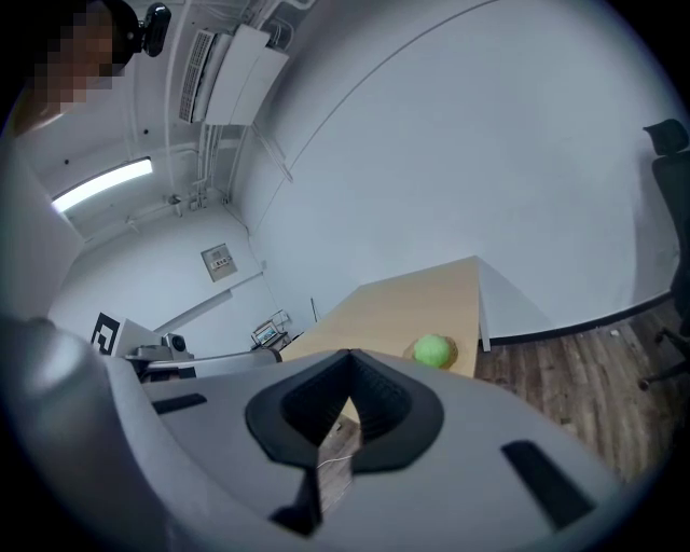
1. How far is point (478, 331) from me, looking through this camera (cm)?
about 37 centimeters
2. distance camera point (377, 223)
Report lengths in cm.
about 112 centimeters
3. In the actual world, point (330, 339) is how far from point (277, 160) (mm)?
about 1747 millimeters
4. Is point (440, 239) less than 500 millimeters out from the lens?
no
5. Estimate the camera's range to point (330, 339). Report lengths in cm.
about 79 centimeters
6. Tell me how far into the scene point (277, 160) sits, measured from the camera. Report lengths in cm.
about 140 centimeters
